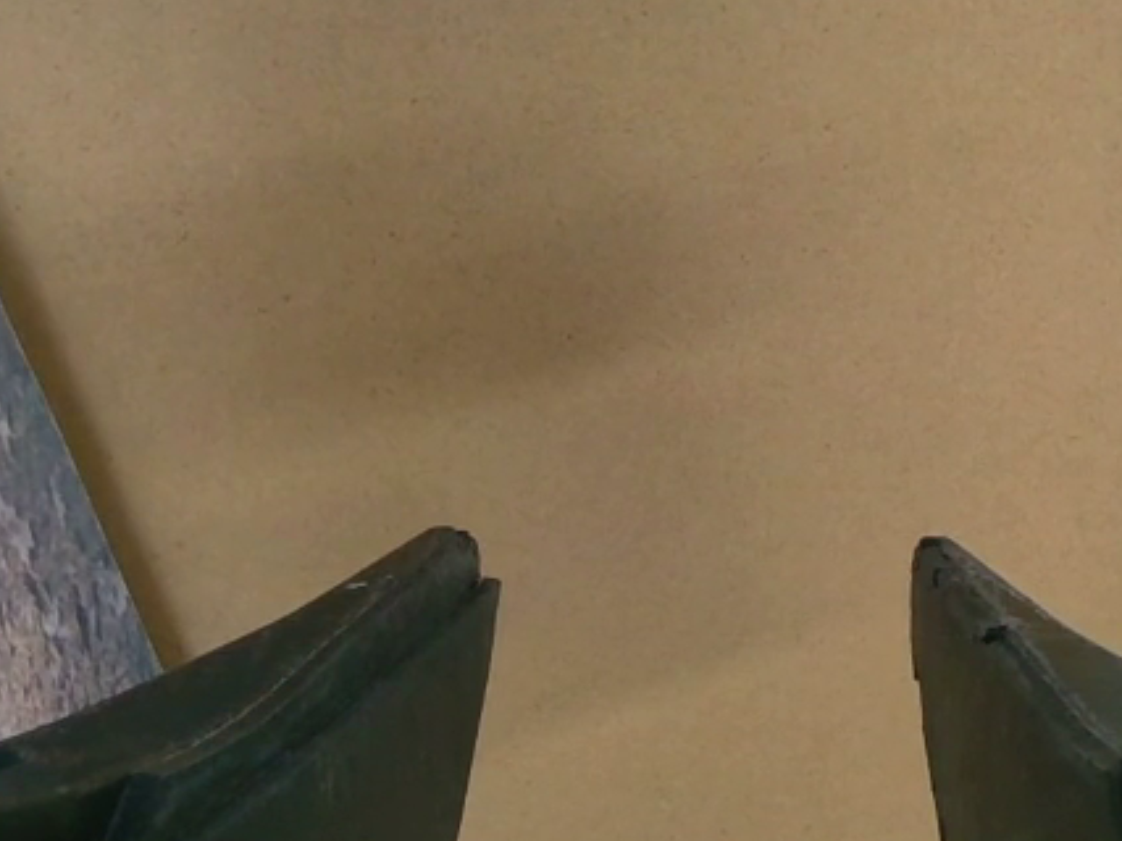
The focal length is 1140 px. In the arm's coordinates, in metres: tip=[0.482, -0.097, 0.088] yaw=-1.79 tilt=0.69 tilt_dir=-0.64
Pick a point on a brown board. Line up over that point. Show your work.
Brown board: pixel (539, 135)
Where the gripper would land: (587, 422)
Offset right in the picture ≈ -0.007 m
Offset up in the picture ≈ 0.053 m
Picture right, in the arm's axes = (cos(yaw), sin(yaw)) = (cos(-1.79), sin(-1.79)) = (-0.217, -0.976)
Picture up, in the arm's axes = (-sin(yaw), cos(yaw)) = (0.976, -0.217)
Move = offset right × picture right + offset up × picture up = -0.007 × (-0.217, -0.976) + 0.053 × (0.976, -0.217) = (0.053, -0.005) m
Target = tip + move = (0.482, -0.097) + (0.053, -0.005) = (0.535, -0.102) m
Length of the move = √(0.053² + (-0.005)²) = 0.053 m
Lined up before moving (within 0.02 m)? 0.053 ≥ 0.02, so no
